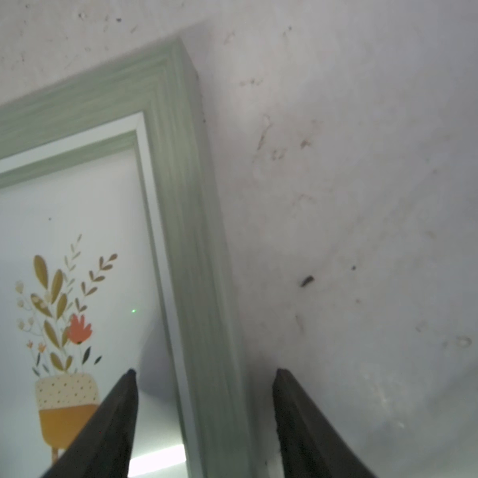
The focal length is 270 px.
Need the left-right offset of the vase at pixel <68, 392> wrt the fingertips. Left by 5.8 cm
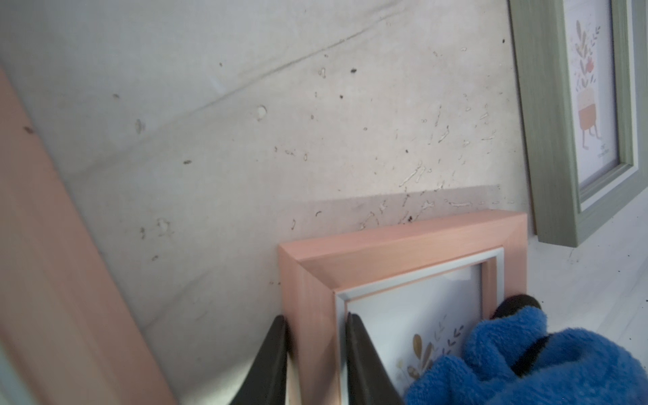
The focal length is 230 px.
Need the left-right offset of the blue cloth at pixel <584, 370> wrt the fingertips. Right by 10.9 cm
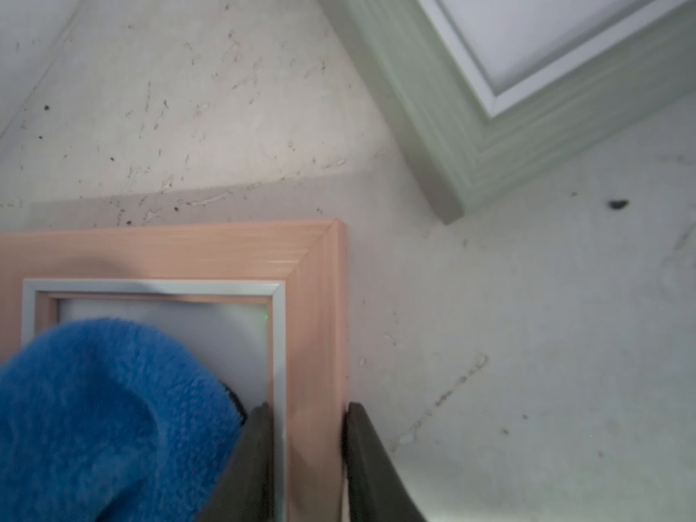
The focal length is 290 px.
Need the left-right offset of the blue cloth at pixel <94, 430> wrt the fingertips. Left by 6.3 cm
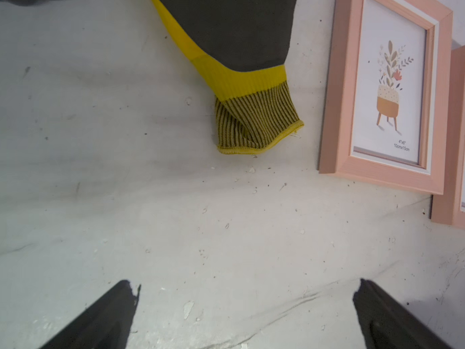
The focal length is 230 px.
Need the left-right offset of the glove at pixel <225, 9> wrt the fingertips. Left by 1.7 cm
